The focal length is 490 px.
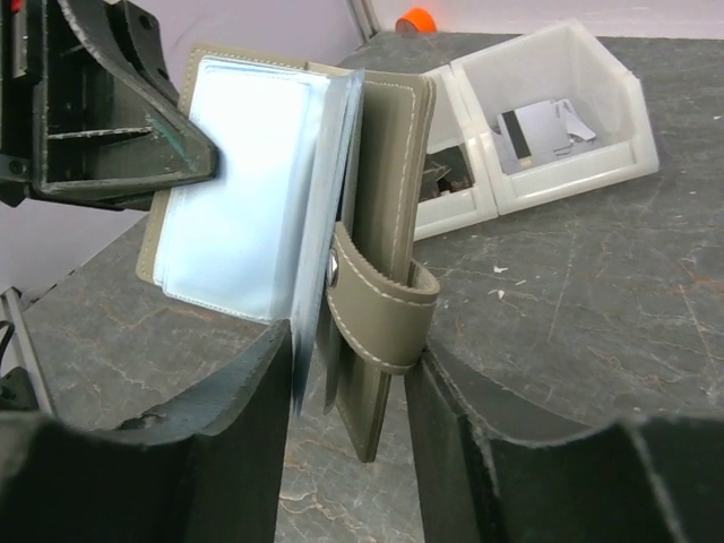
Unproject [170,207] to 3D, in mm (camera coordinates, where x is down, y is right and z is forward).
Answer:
(-27, -80, 201)

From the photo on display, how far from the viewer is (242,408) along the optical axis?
80 mm

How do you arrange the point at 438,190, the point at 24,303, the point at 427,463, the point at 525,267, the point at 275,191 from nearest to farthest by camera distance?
the point at 427,463 → the point at 275,191 → the point at 525,267 → the point at 438,190 → the point at 24,303

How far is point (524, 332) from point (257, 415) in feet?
0.954

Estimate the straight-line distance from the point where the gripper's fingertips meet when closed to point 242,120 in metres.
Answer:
0.093

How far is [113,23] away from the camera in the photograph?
0.754 feet

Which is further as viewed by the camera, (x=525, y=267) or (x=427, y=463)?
(x=525, y=267)

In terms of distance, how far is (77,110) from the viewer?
21.4 centimetres

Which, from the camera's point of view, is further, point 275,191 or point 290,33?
point 290,33

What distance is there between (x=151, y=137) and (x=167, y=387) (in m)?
0.299

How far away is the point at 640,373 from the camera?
297mm

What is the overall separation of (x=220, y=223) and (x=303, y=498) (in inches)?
8.36

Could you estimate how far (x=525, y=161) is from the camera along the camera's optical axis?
44.9 centimetres

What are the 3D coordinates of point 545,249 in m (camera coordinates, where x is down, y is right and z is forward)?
(-0.017, 0.145, 0.388)

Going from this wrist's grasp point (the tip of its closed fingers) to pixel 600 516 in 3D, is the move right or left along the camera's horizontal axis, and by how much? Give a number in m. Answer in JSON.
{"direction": "right", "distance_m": 0.022}

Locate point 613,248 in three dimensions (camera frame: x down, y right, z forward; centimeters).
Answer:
(-1.7, 18.7, 36.6)

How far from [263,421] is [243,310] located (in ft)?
0.340

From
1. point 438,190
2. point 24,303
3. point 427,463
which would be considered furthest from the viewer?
point 24,303

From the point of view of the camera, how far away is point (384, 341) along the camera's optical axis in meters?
0.108

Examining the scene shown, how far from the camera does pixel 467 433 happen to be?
6.7 centimetres

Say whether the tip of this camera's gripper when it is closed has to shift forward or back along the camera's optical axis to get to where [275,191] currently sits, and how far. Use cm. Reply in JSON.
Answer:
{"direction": "forward", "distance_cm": 3.3}

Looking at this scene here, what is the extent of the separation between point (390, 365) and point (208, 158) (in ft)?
0.391

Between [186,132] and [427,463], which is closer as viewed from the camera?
[427,463]

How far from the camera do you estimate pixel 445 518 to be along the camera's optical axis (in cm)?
7.7

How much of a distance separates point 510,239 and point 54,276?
66.2 centimetres

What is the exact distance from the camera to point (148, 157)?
20.0 centimetres

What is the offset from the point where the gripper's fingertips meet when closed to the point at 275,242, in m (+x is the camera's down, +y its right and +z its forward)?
(-0.028, -0.028, 0.035)
